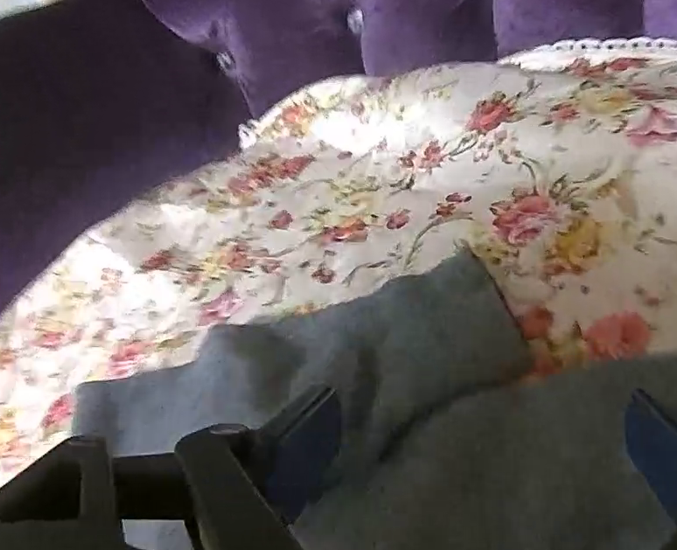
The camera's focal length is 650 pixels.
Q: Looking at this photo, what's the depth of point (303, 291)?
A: 29.5 centimetres
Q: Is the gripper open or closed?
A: The gripper is open, with its fingers spread apart.
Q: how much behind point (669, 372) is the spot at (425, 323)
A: 5.9 centimetres
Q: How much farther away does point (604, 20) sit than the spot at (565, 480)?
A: 15.6 centimetres
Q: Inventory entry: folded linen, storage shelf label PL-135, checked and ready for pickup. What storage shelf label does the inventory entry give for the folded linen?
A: Shelf label PL-135
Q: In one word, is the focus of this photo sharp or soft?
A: Soft
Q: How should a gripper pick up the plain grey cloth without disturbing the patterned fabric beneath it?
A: Pinch a raised fold of the grey cloth and lift it gently.
